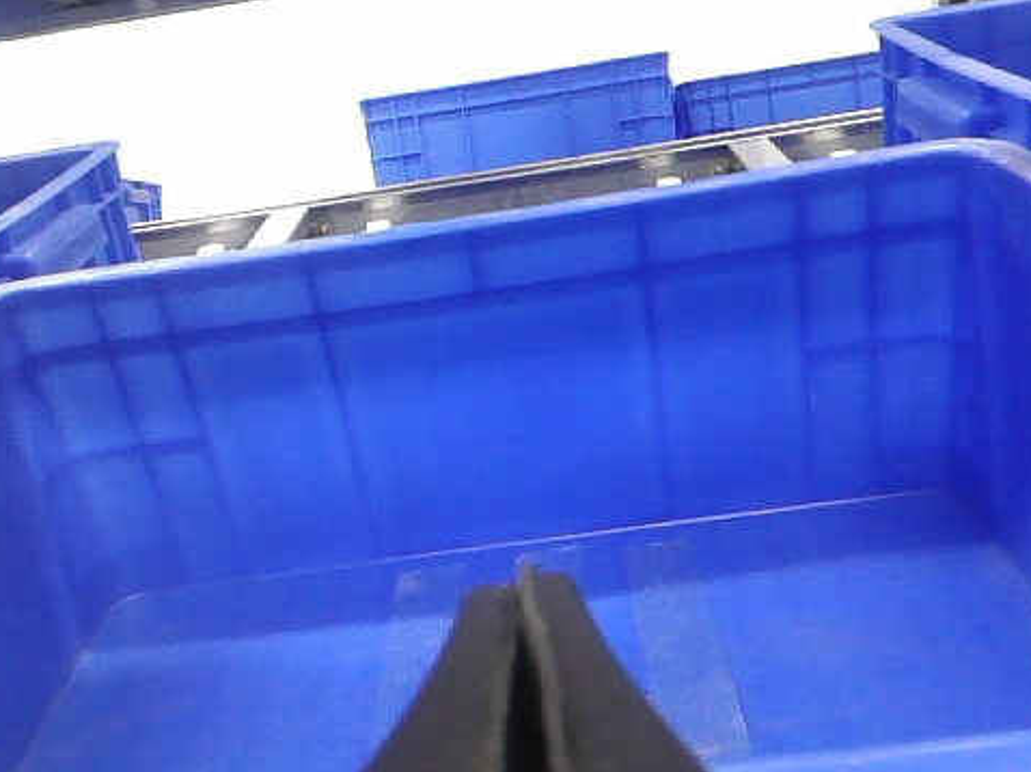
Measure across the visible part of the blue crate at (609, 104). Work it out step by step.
True size ≈ 38.5 cm
Edges: (370, 143), (672, 95)
Size in pixels = √((672 - 370)² + (143 - 95)²) = 306 px
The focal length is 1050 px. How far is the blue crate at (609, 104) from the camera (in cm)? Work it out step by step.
Depth = focal length · true size / size in pixels = 1050 · 38.5 / 306 = 132.1 cm
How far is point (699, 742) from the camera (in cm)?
36.2
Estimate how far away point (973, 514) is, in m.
0.443
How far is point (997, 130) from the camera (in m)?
0.514
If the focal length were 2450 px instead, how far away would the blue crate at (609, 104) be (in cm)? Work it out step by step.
Depth = focal length · true size / size in pixels = 2450 · 38.5 / 306 = 308.3 cm
